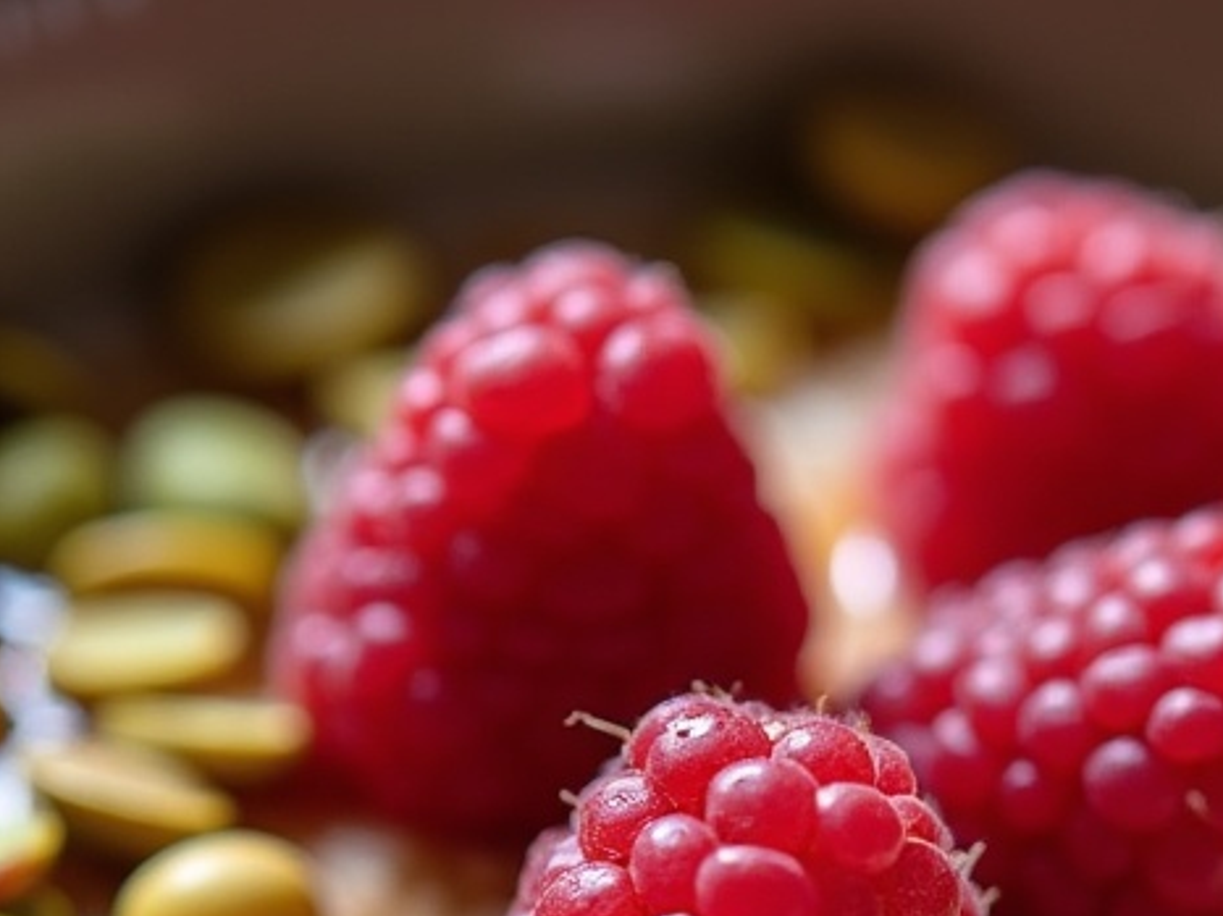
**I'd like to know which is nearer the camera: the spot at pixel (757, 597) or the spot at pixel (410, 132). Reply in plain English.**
That would be the spot at pixel (757, 597).

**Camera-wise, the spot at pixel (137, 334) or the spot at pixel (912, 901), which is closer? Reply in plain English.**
The spot at pixel (912, 901) sits closer.

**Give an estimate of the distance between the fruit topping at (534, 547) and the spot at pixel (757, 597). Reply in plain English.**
Looks like 0.5 inches.

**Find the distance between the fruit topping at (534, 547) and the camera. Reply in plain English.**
Depth: 10.2 inches.

